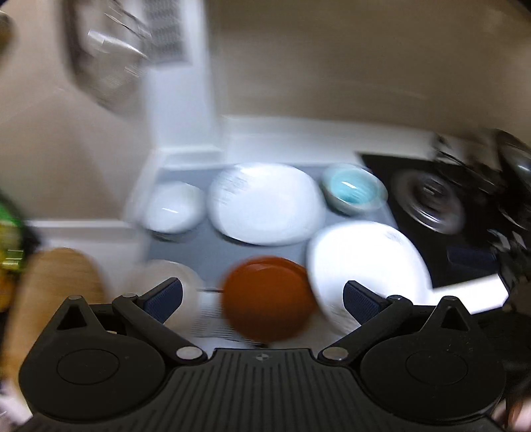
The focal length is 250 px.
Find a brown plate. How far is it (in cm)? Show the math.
Location: (267, 297)
Opposite edges: (222, 315), (310, 285)
Span in pixels = √((310 - 222)² + (315 - 285)²) = 93 px
Physical span ≈ 14.1 cm
Depth = focal length · physical span / span in pixels = 250 · 14.1 / 93 = 37.9 cm
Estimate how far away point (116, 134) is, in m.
0.35
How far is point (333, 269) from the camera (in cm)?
39.1
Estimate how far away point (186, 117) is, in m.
0.48
